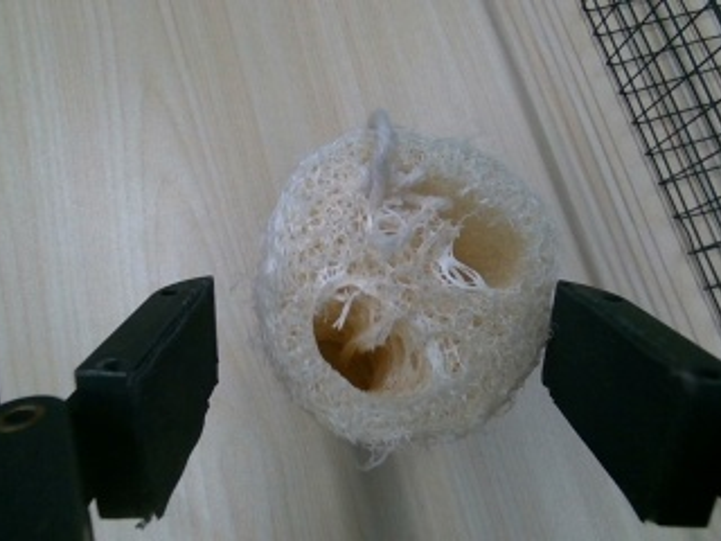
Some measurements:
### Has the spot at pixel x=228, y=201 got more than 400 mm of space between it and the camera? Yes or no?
No

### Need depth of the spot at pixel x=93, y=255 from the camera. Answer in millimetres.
168 mm

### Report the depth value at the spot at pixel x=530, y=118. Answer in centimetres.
19.1 cm

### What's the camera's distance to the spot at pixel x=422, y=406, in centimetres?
8.0 cm

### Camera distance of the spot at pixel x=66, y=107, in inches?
7.1 in

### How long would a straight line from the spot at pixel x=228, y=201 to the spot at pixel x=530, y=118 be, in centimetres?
11.9 cm

